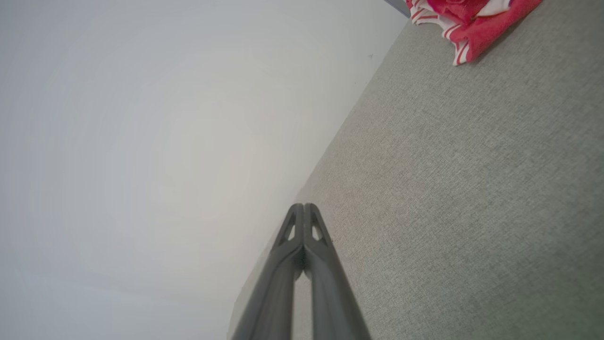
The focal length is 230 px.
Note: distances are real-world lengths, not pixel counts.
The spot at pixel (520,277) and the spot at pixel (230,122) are 57.1 cm apart.
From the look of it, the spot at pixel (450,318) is 14.0 cm from the camera.
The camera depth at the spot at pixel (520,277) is 11.7 cm.
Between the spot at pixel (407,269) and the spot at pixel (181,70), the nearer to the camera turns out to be the spot at pixel (407,269).
